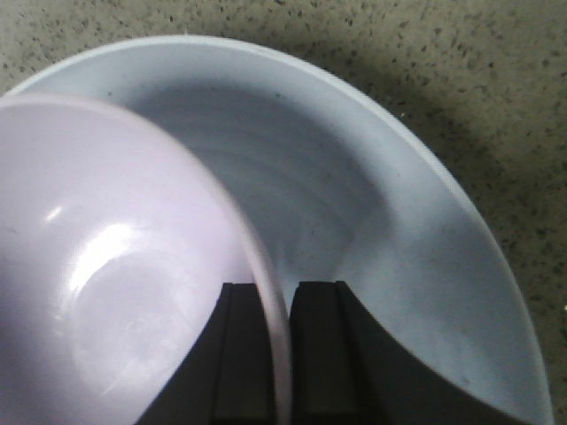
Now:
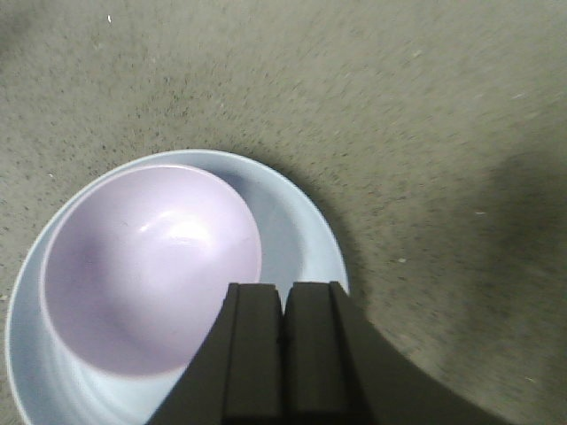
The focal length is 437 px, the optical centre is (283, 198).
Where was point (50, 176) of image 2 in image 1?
out of view
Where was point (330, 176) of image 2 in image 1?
[451, 48]
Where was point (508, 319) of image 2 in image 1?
out of view
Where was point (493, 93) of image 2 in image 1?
out of view
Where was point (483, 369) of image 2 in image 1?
out of view
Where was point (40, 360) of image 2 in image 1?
out of view
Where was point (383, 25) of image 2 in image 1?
out of view
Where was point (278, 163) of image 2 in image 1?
[325, 39]
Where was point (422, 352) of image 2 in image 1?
out of view
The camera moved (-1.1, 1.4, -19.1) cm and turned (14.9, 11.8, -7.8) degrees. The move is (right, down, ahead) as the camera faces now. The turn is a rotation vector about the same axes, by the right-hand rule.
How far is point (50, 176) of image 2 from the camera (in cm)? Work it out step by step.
In image 1: out of view, so can't triangulate
Depth ≈ 36.6 cm
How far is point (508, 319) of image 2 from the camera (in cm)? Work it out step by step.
In image 1: out of view, so can't triangulate
Depth ≈ 31.2 cm
